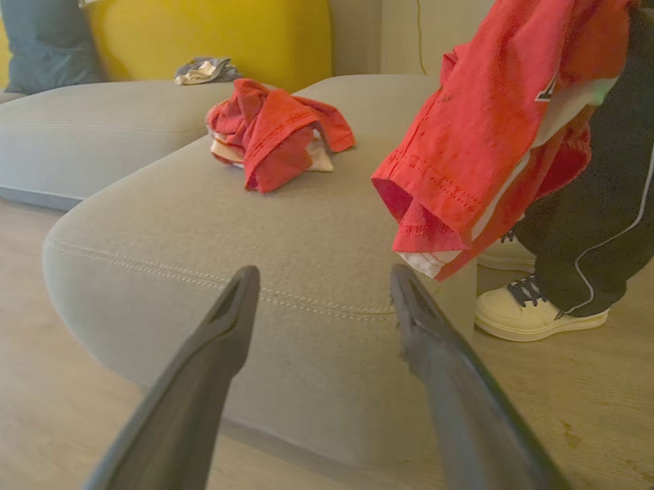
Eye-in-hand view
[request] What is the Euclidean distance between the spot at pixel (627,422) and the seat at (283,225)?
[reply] 624 millimeters
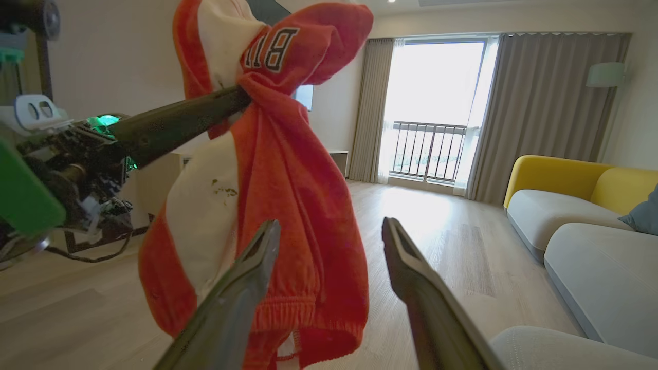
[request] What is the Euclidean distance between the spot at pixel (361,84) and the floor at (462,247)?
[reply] 2492 millimeters
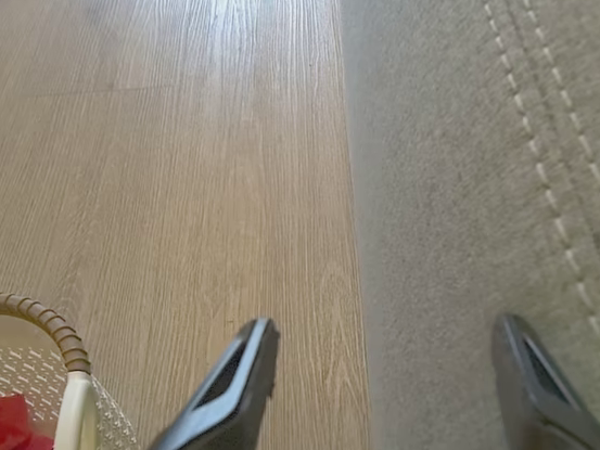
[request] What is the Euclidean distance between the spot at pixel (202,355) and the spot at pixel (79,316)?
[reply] 114 millimeters
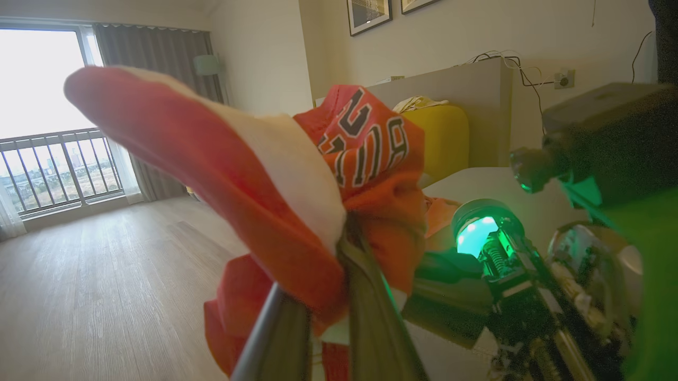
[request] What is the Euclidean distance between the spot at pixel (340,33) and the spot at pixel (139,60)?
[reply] 2189 millimeters
